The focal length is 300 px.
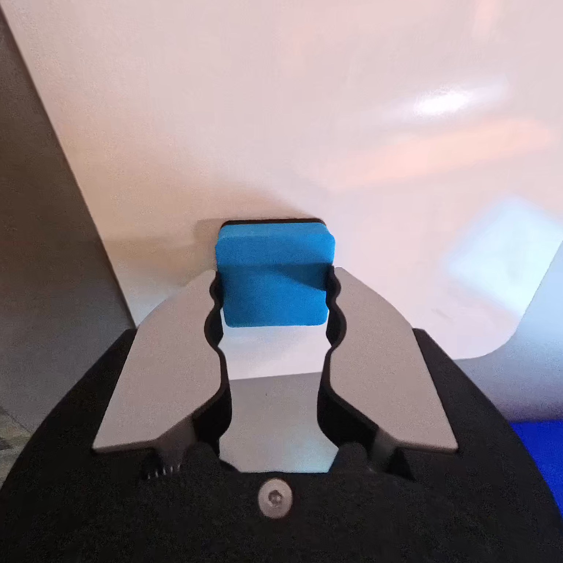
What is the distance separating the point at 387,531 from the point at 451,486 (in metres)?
0.02

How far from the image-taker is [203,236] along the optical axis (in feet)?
0.46

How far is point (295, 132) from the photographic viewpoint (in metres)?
0.12

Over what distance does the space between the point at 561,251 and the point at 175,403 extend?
20.5 centimetres

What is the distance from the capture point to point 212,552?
0.04 m

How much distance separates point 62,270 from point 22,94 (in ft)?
0.24

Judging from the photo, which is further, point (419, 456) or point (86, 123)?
point (86, 123)

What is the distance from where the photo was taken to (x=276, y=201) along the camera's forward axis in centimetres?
13.5

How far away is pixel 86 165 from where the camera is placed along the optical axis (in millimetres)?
121

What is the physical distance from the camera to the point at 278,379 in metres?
0.20

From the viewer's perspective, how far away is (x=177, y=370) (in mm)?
77

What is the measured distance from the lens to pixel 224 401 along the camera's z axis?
71 mm

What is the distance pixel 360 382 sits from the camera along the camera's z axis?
74 millimetres

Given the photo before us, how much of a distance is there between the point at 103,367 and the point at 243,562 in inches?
2.29

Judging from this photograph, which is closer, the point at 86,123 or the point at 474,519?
the point at 474,519

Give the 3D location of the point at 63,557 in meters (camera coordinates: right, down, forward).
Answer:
(-0.032, 0.040, 0.041)

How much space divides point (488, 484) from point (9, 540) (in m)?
0.08

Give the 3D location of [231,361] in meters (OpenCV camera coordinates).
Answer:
(-0.033, 0.052, 0.187)

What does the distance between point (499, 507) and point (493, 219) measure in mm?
138

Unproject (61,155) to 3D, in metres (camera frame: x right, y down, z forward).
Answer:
(-0.088, -0.050, 0.118)
